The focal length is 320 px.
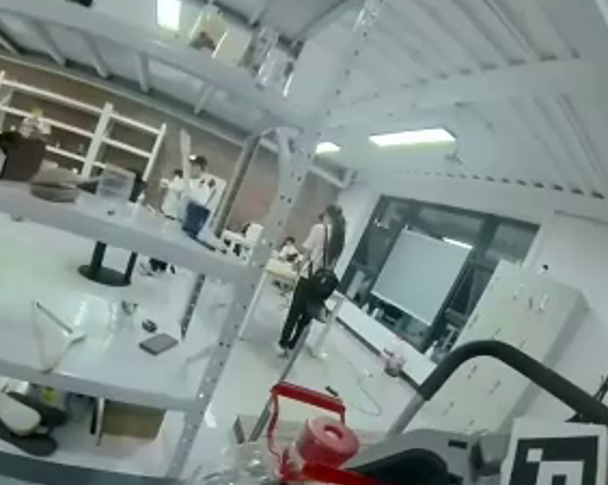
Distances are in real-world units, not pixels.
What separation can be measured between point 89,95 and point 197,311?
410.4 centimetres

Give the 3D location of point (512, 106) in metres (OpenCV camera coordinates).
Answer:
(1.732, -1.204, 2.547)

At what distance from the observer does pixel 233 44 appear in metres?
0.765

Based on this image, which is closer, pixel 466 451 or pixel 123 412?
pixel 466 451

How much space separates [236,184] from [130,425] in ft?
3.492

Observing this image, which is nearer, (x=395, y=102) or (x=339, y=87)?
(x=339, y=87)

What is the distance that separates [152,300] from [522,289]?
3.659 metres

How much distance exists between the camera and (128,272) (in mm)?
3129

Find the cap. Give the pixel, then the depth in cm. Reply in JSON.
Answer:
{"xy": [326, 442], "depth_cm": 27.3}

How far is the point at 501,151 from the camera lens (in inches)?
131.13

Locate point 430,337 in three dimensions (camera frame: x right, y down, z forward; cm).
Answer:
(180.9, 128.3, 435.1)

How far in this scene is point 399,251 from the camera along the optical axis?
5553mm

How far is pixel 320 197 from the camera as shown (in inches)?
226.70

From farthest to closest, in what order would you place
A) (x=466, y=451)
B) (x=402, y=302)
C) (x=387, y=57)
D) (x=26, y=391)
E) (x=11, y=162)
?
1. (x=402, y=302)
2. (x=387, y=57)
3. (x=26, y=391)
4. (x=11, y=162)
5. (x=466, y=451)

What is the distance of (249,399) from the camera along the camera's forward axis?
2.007 m

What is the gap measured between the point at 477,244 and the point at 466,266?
0.342 meters

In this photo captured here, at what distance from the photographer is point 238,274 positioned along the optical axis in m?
0.825

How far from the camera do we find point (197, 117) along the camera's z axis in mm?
1226
